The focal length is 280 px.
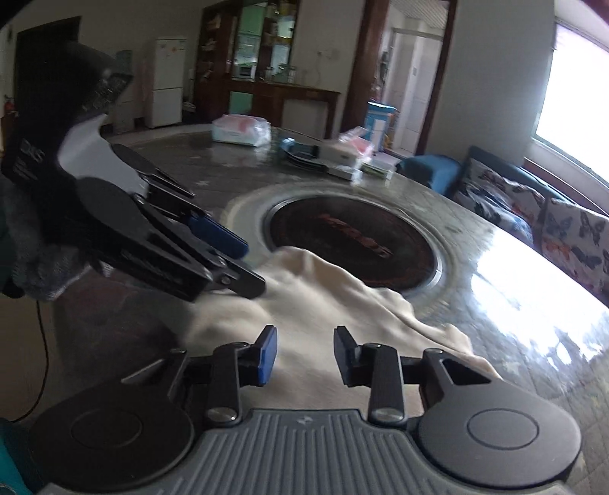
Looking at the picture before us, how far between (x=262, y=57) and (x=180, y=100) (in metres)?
1.542

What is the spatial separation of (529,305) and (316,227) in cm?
32.6

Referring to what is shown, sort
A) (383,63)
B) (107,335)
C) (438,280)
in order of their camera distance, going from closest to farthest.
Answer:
(107,335) < (438,280) < (383,63)

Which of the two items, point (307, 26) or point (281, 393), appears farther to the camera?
point (307, 26)

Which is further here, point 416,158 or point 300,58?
point 300,58

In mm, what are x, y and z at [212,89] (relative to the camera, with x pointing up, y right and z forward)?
(2784, -1482, 3723)

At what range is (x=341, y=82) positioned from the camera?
2.295 meters

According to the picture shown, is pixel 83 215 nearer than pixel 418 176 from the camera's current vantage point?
Yes

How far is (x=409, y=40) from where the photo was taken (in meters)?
3.120

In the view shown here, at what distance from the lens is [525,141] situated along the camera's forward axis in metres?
1.433

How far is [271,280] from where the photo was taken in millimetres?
235

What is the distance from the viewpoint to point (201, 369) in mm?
85

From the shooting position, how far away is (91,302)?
20.1cm

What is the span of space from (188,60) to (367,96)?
11.018ft

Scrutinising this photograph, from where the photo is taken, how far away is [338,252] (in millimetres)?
332

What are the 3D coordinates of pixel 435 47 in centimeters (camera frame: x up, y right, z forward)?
(335.2, 201.7, 306.0)

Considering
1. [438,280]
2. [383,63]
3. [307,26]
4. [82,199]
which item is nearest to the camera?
[82,199]

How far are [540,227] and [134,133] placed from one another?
483.9 cm

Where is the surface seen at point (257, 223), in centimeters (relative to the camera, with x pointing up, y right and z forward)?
(5.1, -6.2, 35.7)

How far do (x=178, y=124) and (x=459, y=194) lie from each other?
419.7 centimetres

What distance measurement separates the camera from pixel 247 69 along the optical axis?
4.114 metres

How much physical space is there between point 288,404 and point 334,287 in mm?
115

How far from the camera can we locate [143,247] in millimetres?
120
